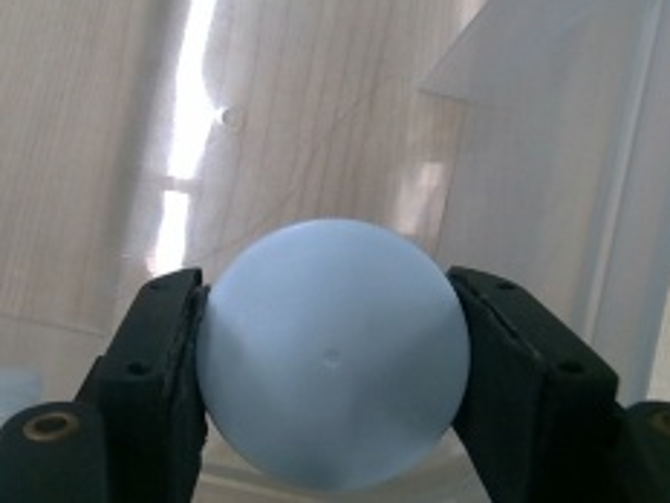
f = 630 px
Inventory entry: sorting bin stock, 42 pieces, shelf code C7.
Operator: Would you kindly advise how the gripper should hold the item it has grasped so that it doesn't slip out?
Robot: Please keep a steady, gentle grip on opposite sides of it, as its rounded surface could roll or slip free.
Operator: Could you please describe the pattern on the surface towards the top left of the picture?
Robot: It has a light wood-grain pattern of fine streaks.
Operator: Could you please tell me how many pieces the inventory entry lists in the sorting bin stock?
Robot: The entry lists 42 pieces.
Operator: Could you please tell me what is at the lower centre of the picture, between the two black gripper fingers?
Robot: It is a smooth, pale blue round object that looks like a ball.
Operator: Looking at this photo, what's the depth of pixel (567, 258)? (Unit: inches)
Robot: Depth: 7.7 inches.
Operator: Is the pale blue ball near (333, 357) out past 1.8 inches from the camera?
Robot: yes
